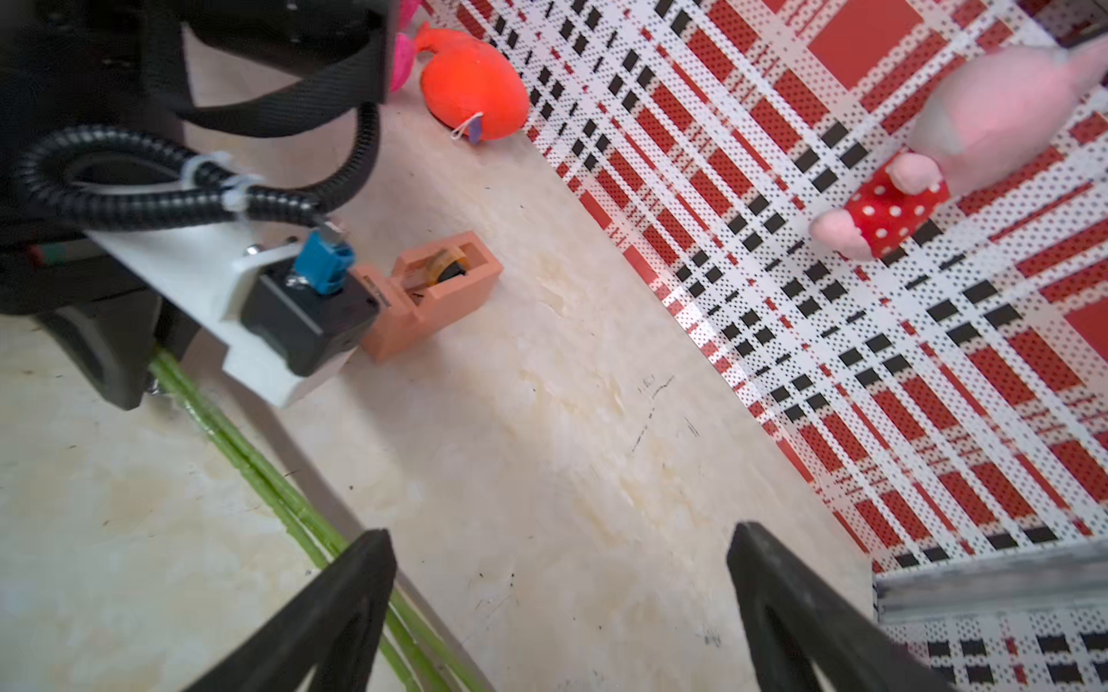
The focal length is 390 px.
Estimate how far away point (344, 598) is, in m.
0.081
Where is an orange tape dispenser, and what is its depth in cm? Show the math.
Location: (438, 293)
Endpoints: (413, 249), (439, 330)
Size in pixels = √((439 − 413)² + (330 − 249)²) = 85 px
Actual size ≈ 6.6 cm
Distance from the camera = focal length × actual size ÷ size in pixels = 390 × 6.6 ÷ 85 = 30.3 cm
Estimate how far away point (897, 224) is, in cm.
34.8
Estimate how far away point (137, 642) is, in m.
0.169
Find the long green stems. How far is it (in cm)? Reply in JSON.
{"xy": [264, 479], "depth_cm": 19.3}
